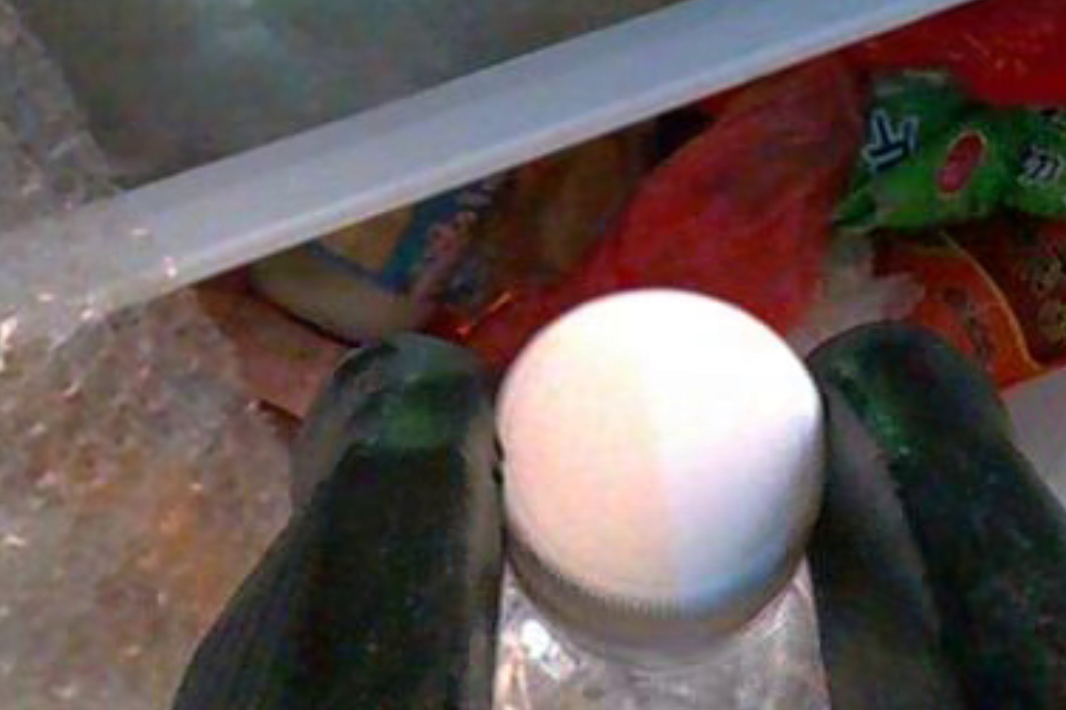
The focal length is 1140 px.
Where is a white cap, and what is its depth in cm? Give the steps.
Location: (657, 417)
Opposite edges: (660, 292), (660, 649)
Span in pixels = 649 - 292 = 357 px
True span ≈ 2.8 cm
Distance = focal length × true span / span in pixels = 1140 × 2.8 / 357 = 8.9 cm
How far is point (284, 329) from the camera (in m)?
0.427
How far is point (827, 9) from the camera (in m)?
0.324
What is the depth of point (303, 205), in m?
0.277
